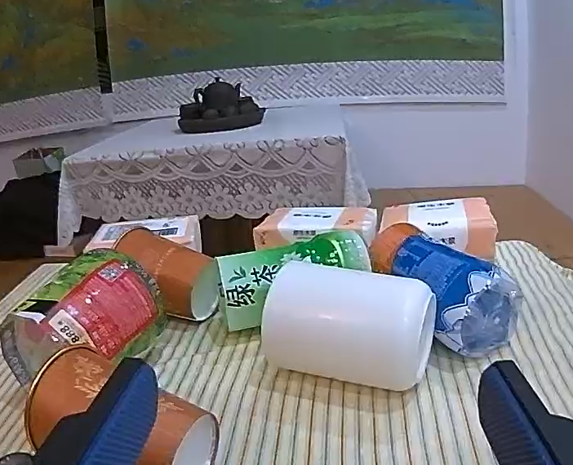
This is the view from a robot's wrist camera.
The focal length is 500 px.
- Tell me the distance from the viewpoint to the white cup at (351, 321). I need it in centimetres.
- 29 centimetres
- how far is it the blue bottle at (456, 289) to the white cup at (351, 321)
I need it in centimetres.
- 8 centimetres
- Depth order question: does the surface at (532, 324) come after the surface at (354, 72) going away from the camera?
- no
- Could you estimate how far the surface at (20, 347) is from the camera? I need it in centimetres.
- 28 centimetres
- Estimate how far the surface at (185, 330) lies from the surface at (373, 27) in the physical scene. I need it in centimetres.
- 154 centimetres
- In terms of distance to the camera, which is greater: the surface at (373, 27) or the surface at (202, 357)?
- the surface at (373, 27)
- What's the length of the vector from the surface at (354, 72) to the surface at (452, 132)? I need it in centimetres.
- 43 centimetres
